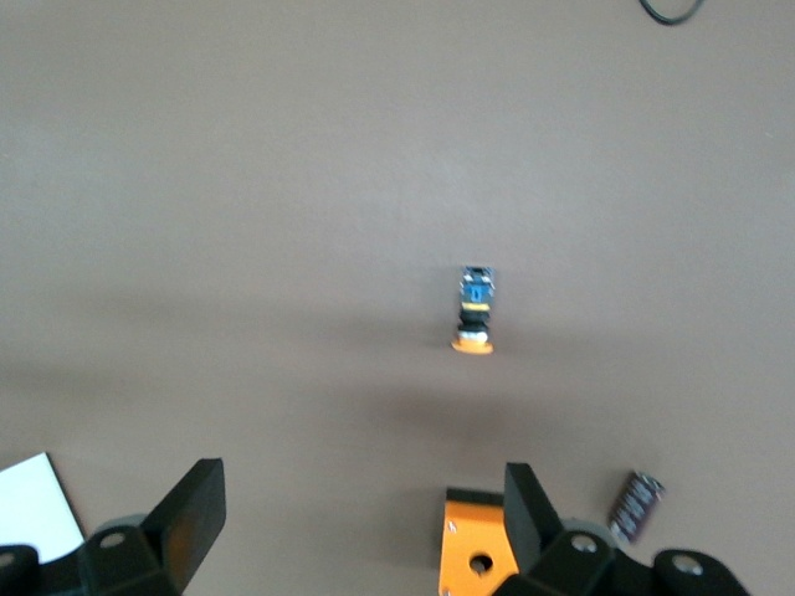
Relative to my gripper, is the button at (472, 313) on the left or the right? -> Right.
By how much should the gripper move forward to bring its tips level with the button at (472, 313)? [centimetres] -> Roughly 28.2 centimeters.
How far is the button at (472, 313) displaced vertically from the end effector's aim, in the end effector frame? [centimetres] -> 1.5 centimeters up.
